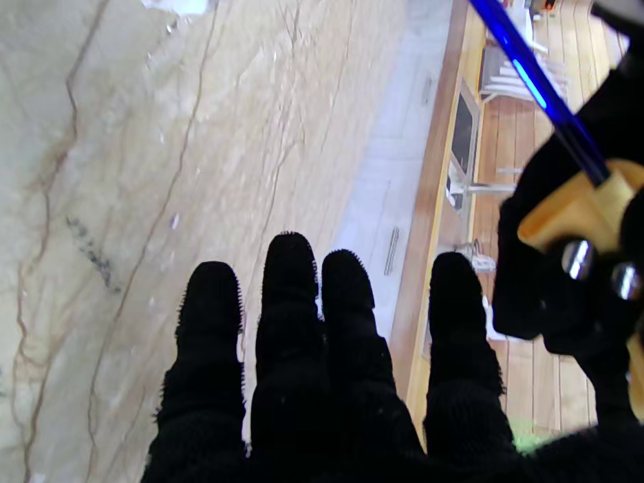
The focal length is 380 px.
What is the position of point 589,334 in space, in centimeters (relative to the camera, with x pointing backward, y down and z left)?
(-13.1, 3.5, -10.0)

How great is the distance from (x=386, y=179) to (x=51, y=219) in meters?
0.514

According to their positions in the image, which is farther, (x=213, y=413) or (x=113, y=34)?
(x=113, y=34)

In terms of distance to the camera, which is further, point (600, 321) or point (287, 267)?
point (600, 321)

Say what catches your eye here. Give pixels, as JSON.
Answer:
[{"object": "thin blue glass rod", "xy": [534, 81]}]

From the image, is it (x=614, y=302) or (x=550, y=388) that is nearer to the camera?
(x=614, y=302)

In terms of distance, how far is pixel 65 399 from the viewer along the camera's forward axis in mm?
172

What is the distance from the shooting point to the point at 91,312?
0.580 ft

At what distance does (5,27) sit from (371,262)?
0.460m

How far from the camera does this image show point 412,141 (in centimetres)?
64.1

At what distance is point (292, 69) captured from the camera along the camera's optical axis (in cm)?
32.4

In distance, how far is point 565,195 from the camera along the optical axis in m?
0.126

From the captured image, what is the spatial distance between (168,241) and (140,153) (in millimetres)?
51

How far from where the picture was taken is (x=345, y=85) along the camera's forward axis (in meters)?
0.472

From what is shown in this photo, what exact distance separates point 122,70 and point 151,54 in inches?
0.75

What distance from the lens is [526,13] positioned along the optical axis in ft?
2.383

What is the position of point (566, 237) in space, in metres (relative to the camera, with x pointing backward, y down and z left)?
(-0.129, -0.001, -0.090)

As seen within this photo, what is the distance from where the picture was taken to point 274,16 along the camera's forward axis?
27.8cm
